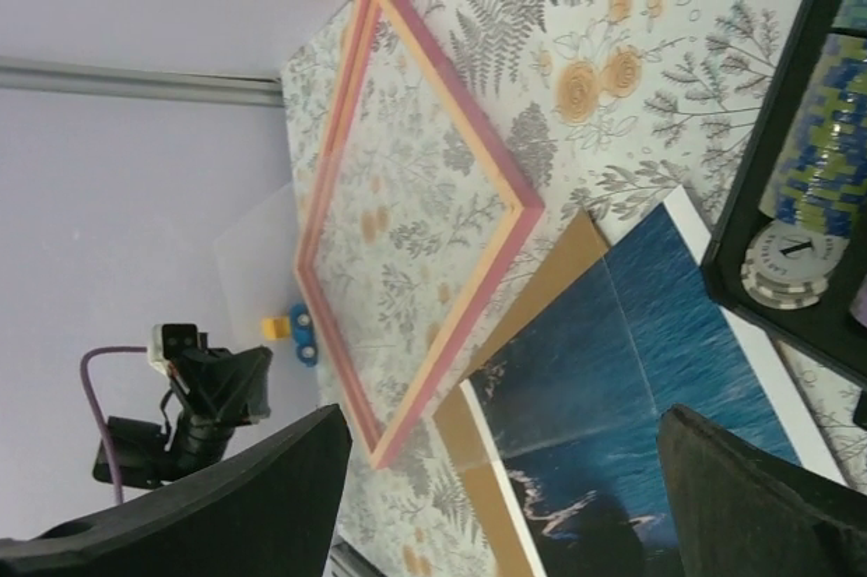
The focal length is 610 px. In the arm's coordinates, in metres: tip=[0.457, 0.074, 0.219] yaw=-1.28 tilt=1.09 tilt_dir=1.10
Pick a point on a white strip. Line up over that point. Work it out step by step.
White strip: pixel (463, 387)
Where the gripper would land: (827, 335)
Gap right in the picture ~ -0.349 m
Gap up in the picture ~ -0.115 m
Picture right, in the arm's axes = (cos(yaw), sin(yaw)) = (cos(-1.28), sin(-1.28)) = (0.287, -0.958)
Picture up, in the arm's axes = (-sin(yaw), cos(yaw)) = (0.958, 0.287)
Move = gap right * picture right + gap up * picture up = -0.349 * (0.287, -0.958) + (-0.115) * (0.958, 0.287) = (-0.210, 0.301) m
Goal = tip + move = (0.457, 0.074) + (-0.210, 0.301) = (0.247, 0.375) m
Length of the move = sqrt((-0.210)**2 + 0.301**2) = 0.367 m
Already lined up (within 0.02 m)? 0.367 >= 0.02, so no
